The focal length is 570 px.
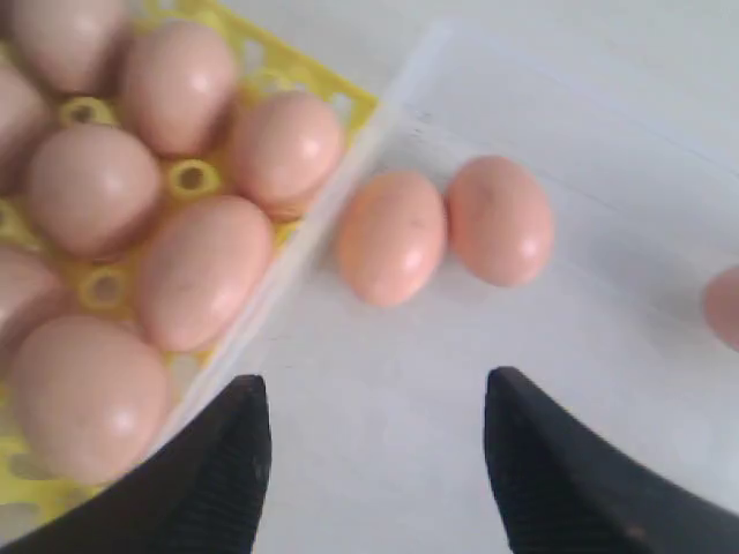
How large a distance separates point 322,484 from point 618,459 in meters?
0.172

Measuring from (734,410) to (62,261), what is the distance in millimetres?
288

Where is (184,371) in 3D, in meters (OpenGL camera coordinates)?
(-0.060, -0.038, -0.187)

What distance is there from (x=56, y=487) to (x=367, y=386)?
4.77 inches

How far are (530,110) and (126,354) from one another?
8.70 inches

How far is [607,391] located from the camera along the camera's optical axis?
0.844 feet

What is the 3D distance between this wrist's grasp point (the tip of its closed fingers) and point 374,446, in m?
0.126

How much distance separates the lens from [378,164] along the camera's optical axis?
27.1cm

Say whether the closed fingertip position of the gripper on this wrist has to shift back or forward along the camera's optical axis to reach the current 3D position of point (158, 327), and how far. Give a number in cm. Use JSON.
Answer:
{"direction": "forward", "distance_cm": 6.3}

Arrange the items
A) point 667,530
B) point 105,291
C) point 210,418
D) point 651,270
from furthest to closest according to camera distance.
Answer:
1. point 651,270
2. point 105,291
3. point 210,418
4. point 667,530

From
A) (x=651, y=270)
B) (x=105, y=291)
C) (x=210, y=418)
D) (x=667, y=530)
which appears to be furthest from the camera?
(x=651, y=270)

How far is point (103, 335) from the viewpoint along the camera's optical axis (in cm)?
17.0

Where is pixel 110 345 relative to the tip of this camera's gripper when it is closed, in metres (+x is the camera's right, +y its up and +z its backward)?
(-0.077, 0.007, -0.048)

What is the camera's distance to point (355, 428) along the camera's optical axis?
238 mm

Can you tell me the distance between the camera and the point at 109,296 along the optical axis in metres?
0.192

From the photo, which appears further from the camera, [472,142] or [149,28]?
[472,142]

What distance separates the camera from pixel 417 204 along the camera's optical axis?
21.6 cm

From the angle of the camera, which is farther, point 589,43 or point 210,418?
point 589,43

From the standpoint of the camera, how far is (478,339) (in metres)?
0.256

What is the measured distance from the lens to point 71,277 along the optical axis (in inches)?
7.53

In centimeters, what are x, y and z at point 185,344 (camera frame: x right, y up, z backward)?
(-5.9, -2.9, -18.5)

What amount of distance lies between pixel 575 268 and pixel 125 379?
201 millimetres

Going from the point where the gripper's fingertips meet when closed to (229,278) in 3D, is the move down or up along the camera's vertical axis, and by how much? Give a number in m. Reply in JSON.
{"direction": "up", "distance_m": 0.026}

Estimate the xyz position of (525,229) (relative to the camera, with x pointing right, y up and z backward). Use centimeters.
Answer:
(6.1, 1.0, -22.0)

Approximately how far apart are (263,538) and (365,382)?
0.071 m

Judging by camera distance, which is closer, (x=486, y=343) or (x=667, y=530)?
(x=667, y=530)

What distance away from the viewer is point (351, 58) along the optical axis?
0.286 meters
